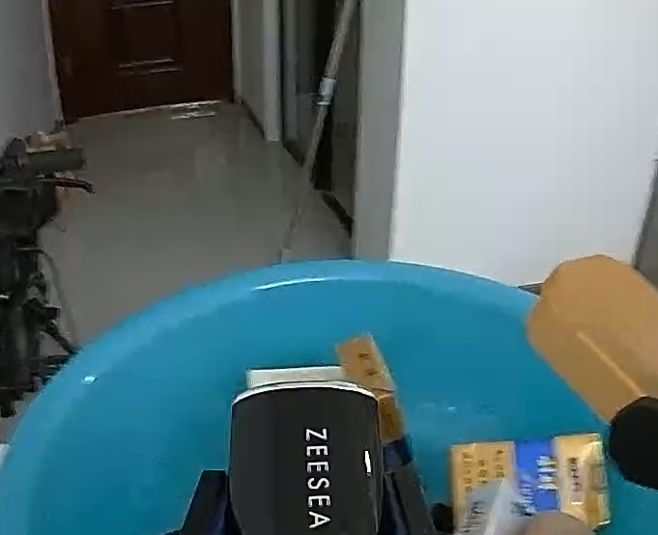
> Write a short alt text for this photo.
A blue basin with small packages inside, seen in a room with a tiled floor.
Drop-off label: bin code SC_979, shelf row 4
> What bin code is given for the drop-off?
SC_979
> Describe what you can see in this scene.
A large blue basin holding a few small boxes and packets fills the lower part of the view, with a black item lettered in white in front. Behind it is a room with a shiny grey floor, white walls and a dark brown door. A long pole leans near a doorway, and some dark equipment stands at the left.
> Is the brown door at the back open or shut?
Shut
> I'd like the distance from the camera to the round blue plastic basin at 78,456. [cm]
Approximately 26 centimeters.
